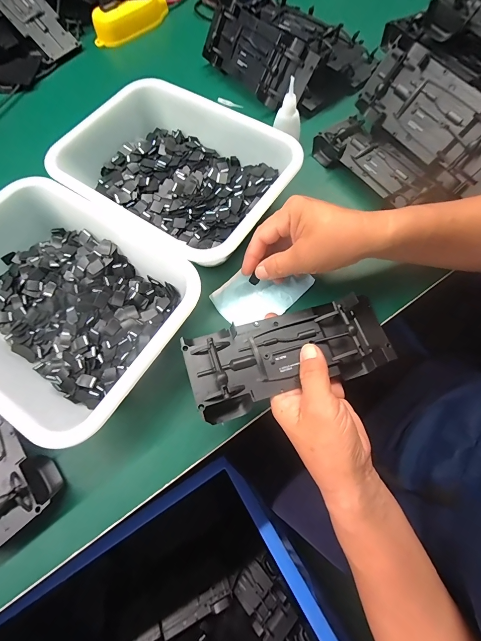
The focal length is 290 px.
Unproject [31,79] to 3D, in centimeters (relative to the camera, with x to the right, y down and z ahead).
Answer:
(-33.2, -38.5, 45.5)

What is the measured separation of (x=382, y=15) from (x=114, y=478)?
0.898 meters

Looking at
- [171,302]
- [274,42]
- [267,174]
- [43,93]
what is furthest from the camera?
[43,93]

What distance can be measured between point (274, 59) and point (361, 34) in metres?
0.405

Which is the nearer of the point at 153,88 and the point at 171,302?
the point at 171,302

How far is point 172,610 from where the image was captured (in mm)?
513

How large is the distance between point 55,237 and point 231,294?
0.718 ft

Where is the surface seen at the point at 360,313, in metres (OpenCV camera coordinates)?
(0.121, -0.007, 0.289)

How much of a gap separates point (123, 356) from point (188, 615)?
553 millimetres

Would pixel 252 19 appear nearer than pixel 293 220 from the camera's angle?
No

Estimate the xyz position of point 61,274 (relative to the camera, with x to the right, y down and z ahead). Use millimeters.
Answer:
(-193, -49, 309)

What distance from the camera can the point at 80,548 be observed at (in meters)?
0.236

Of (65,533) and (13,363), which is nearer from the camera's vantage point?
(65,533)

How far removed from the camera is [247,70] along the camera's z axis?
40.9 cm

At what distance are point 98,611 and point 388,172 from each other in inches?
31.74

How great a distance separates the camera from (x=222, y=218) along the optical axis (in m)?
0.338

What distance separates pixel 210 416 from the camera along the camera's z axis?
9.34 inches

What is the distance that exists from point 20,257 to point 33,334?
0.094 meters

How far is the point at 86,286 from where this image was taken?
29.7 centimetres

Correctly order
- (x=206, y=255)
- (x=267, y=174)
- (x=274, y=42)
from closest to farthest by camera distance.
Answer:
(x=206, y=255) < (x=267, y=174) < (x=274, y=42)

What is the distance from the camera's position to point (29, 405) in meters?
0.228

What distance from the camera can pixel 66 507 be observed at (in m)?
0.248

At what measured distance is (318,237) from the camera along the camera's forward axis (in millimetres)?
239
